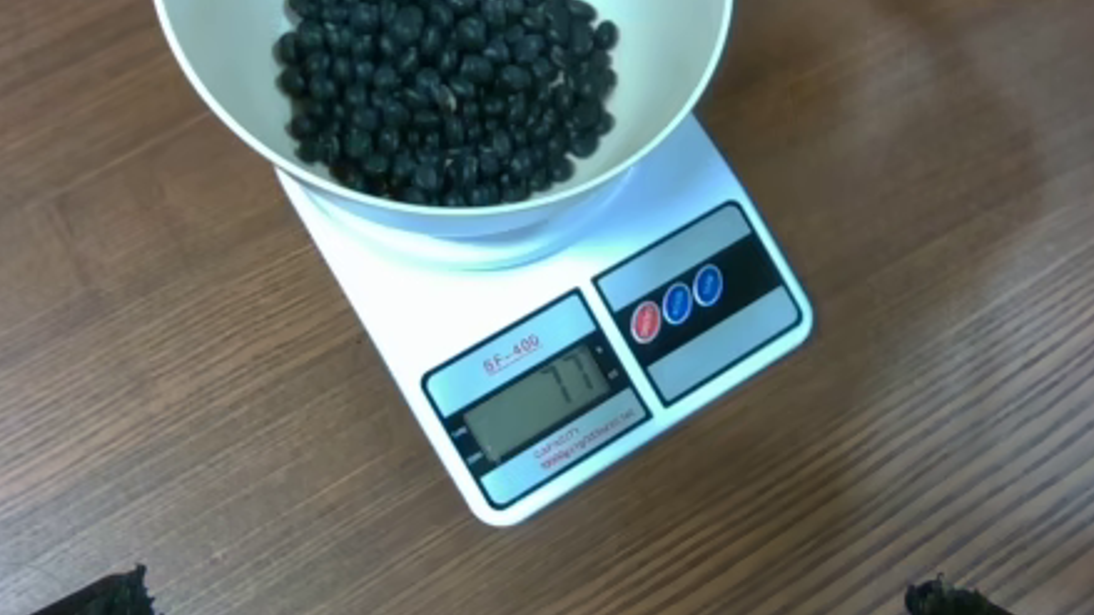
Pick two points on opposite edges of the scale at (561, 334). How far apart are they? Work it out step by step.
Actual size ~ 15.1 cm
Edge pixels: (383, 357), (724, 160)
Apparent size = sqrt((724 - 383)**2 + (357 - 160)**2) = 394 px
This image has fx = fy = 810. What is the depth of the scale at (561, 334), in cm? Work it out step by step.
Depth = focal length * actual size / apparent size = 810 * 15.1 / 394 = 31.0 cm
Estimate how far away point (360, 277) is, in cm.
28.9
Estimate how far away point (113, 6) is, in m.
0.323
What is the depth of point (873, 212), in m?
0.347
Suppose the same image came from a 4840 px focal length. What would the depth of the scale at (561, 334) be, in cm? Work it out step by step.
Depth = focal length * actual size / apparent size = 4840 * 15.1 / 394 = 185.5 cm
